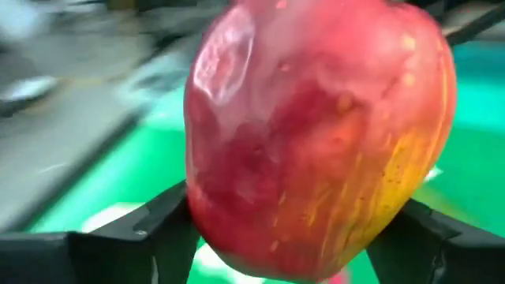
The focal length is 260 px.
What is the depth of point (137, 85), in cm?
236.7
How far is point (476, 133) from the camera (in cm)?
37.1
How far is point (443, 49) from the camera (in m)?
0.06
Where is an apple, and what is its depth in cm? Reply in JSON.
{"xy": [316, 134], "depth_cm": 6.0}
